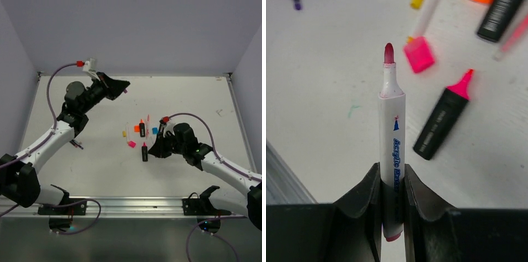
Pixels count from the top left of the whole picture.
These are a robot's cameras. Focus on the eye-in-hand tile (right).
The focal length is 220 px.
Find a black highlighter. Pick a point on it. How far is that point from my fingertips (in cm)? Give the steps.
Where the fingertips would meet: at (392, 158), depth ≈ 14.9 cm
Black highlighter: at (441, 125), depth ≈ 21.6 cm
Forward = object depth - fingertip depth = 21.6 - 14.9 = 6.7 cm
Right of the fingertips ≈ 4.8 cm
Down from the fingertips ≈ -2.4 cm
Distance = √(forward² + right² + down²) = √(6.7² + 4.8² + (-2.4)²) = 8.6 cm
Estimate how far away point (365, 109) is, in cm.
28.0
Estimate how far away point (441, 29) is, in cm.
23.1
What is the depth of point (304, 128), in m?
0.34
